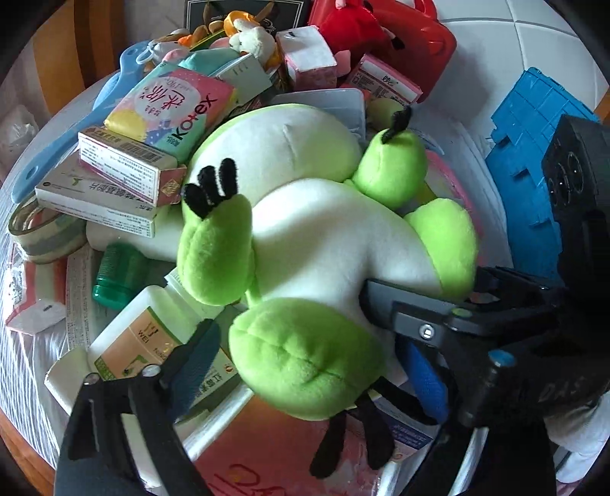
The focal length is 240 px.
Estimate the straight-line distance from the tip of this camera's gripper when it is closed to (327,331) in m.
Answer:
0.04

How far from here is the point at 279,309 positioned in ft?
0.29

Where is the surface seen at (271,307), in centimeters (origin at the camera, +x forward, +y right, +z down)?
(9.1, -1.3, 2.0)

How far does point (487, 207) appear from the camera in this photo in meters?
0.32

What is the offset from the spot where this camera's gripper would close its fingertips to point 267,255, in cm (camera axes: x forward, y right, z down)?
(-2.6, -1.6, -3.6)

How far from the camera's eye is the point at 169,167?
0.363ft

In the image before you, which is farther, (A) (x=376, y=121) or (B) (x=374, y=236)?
(A) (x=376, y=121)

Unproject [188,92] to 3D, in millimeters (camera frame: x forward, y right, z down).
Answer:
(118, -80, -114)

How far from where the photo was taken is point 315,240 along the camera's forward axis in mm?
101

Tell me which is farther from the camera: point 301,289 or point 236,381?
point 236,381

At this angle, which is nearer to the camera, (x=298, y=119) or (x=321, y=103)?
(x=298, y=119)

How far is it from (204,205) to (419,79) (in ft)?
1.65

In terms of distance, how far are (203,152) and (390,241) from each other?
111 millimetres

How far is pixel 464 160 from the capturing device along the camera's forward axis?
14.48 inches

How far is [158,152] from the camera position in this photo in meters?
0.11

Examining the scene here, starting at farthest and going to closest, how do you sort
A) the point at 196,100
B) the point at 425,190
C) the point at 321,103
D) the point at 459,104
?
the point at 459,104
the point at 425,190
the point at 321,103
the point at 196,100

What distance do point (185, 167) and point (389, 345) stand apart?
148mm

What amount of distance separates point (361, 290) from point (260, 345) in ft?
0.16

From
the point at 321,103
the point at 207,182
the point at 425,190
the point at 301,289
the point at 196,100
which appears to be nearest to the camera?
the point at 207,182

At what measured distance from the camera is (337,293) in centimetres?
9.6

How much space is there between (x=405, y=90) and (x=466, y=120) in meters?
0.42

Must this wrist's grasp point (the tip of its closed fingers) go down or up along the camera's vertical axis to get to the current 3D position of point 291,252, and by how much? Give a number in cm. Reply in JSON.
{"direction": "up", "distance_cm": 3.7}

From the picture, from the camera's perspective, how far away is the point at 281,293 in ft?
0.33

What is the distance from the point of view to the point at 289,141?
109 mm

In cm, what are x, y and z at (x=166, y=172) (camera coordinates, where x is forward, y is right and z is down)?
(10.8, -7.7, -4.8)

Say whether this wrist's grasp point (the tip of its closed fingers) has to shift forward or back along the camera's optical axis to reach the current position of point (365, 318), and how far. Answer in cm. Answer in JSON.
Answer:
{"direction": "back", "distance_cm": 3.3}

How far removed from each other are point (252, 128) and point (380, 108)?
9.54 inches
